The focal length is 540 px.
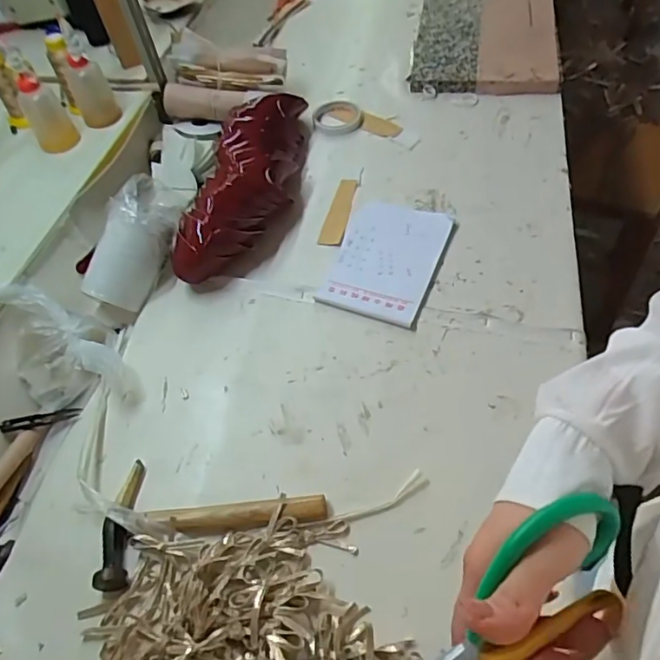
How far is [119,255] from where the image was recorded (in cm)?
76.0

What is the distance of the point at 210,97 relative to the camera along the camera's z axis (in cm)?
104.4

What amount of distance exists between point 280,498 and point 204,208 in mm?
425

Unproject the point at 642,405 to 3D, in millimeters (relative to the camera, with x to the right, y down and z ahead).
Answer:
(179, 43, 310)

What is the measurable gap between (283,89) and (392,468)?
72.2 centimetres

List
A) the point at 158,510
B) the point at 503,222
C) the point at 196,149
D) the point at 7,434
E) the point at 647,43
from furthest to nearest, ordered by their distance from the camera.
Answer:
1. the point at 647,43
2. the point at 196,149
3. the point at 503,222
4. the point at 7,434
5. the point at 158,510

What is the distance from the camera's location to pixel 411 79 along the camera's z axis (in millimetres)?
1086

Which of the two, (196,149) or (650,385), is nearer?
(650,385)

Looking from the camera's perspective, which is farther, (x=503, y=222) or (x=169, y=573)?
(x=503, y=222)

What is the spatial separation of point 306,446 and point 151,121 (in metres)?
0.758

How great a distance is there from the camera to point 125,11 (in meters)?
0.992

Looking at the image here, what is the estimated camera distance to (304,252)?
834mm

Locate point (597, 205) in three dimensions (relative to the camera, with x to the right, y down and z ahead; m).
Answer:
(0.579, -0.270, 1.170)

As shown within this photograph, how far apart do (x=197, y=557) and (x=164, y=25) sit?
1.150 m

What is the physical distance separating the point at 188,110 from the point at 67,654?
3.045ft

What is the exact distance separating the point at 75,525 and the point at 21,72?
0.730 meters

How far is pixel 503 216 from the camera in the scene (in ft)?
2.766

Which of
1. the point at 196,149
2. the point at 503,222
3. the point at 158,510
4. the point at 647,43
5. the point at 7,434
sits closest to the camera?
the point at 158,510

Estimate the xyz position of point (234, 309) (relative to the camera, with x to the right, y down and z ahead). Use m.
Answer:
(-0.138, -0.030, 0.783)

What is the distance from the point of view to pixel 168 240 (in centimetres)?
80.2

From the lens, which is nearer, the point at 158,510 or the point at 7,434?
the point at 158,510

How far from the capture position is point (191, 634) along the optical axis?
0.513 meters

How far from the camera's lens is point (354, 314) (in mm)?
750
